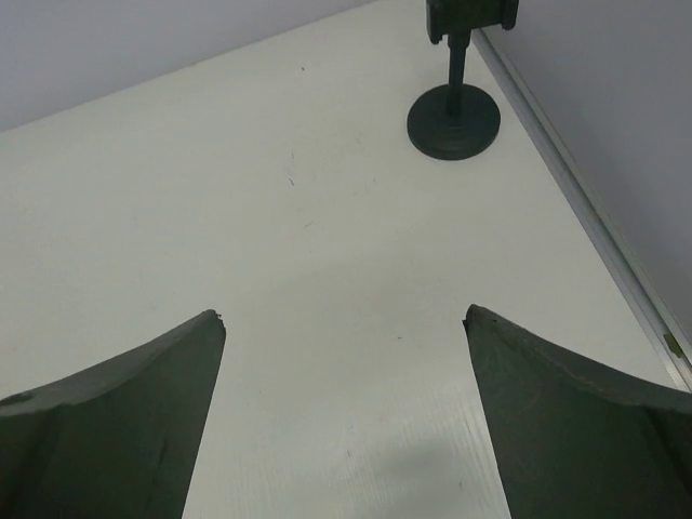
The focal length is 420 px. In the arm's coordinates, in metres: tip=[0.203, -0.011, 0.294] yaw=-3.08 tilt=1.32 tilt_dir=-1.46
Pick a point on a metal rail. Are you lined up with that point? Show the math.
Metal rail: pixel (584, 205)
Where the gripper would land, going straight down: (398, 406)
Offset right in the image ~ 0.217 m
Offset up in the image ~ 0.209 m
Image right, in the arm's axes = (cos(yaw), sin(yaw)) = (cos(-3.08), sin(-3.08)) = (-0.998, -0.062)
Image up, in the arm's axes = (-sin(yaw), cos(yaw)) = (0.062, -0.998)
Move = offset right * image right + offset up * image up = 0.217 * (-0.998, -0.062) + 0.209 * (0.062, -0.998) = (-0.204, -0.222) m
Goal = tip + move = (0.203, -0.011) + (-0.204, -0.222) = (-0.001, -0.233) m
Distance to move = sqrt((-0.204)**2 + (-0.222)**2) = 0.301 m
Lined up (within 0.02 m)? 0.301 >= 0.02, so no
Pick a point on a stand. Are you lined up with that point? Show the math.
Stand: pixel (454, 125)
Where the gripper would land, going straight down: (398, 406)
Offset right in the image ~ 0.086 m
Offset up in the image ~ 0.317 m
Image right, in the arm's axes = (cos(yaw), sin(yaw)) = (cos(-3.08), sin(-3.08)) = (-0.998, -0.062)
Image up, in the arm's axes = (-sin(yaw), cos(yaw)) = (0.062, -0.998)
Move = offset right * image right + offset up * image up = 0.086 * (-0.998, -0.062) + 0.317 * (0.062, -0.998) = (-0.066, -0.322) m
Goal = tip + move = (0.203, -0.011) + (-0.066, -0.322) = (0.137, -0.333) m
Distance to move = sqrt((-0.066)**2 + (-0.322)**2) = 0.329 m
Lined up (within 0.02 m)? 0.329 >= 0.02, so no
